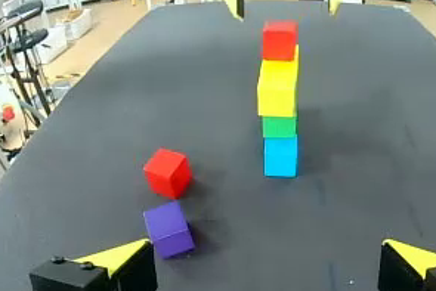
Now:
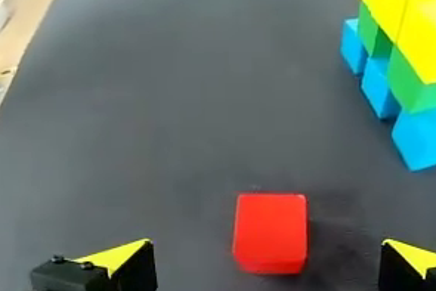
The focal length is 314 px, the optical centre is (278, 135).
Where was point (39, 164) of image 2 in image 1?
[84, 125]
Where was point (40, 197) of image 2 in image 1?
[79, 139]
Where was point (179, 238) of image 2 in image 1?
[134, 171]
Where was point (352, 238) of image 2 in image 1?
[210, 194]
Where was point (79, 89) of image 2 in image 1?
[121, 94]
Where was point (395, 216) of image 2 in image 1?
[239, 192]
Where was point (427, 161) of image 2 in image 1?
[275, 171]
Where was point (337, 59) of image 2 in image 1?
hidden
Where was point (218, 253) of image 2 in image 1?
[147, 181]
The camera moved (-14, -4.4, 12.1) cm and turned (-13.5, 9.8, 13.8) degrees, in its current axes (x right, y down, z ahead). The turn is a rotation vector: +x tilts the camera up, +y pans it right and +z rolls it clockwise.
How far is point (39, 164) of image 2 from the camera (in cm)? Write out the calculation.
Match in image 1: (84, 125)
Lens distortion: too large to triangulate
Depth ≈ 18.1 cm
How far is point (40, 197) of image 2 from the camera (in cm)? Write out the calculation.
Match in image 1: (79, 139)
Lens distortion: too large to triangulate
Depth ≈ 16.6 cm
